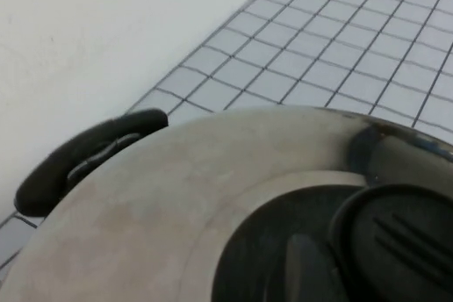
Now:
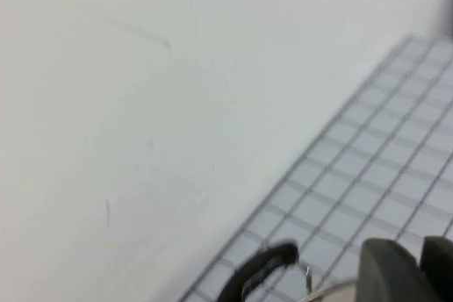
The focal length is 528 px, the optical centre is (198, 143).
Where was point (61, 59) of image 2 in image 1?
out of view
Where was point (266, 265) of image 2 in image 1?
[115, 141]
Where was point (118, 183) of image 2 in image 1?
out of view
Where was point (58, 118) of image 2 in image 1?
out of view
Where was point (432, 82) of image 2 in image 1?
out of view
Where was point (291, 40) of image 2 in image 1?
out of view
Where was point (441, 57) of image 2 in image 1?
out of view
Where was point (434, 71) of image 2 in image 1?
out of view
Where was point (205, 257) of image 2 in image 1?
hidden
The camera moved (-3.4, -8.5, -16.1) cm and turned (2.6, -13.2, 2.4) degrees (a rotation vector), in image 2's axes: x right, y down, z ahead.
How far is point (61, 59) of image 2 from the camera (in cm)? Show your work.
In image 1: out of view, so can't triangulate
Estimated depth ≈ 38.2 cm
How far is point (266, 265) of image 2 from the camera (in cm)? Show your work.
In image 1: (115, 141)
Lens distortion: small
Corrected for the turn = (115, 141) rotated by (-2.6, 13.2, -2.4) degrees = (238, 166)
Shift in y = 166 - 265 = -99 px
Pixels from centre = 166 - 143 = 23 px
Depth = (focal length * move down - pixels from centre * move ahead) / shift = (528 * (-8.5) - 23 * (-16.1)) / (-99) = (-4488 - (-370.3)) / (-99) = -4117.7 / (-99) = 41.6 cm
